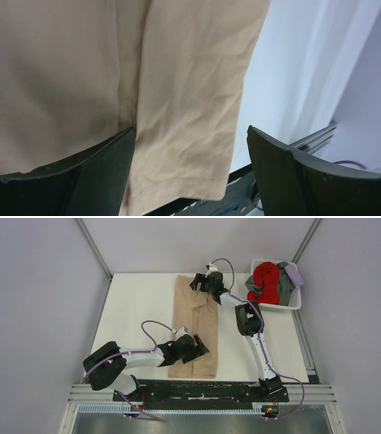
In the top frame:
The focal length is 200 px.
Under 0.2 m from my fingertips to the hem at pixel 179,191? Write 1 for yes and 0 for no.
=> 1
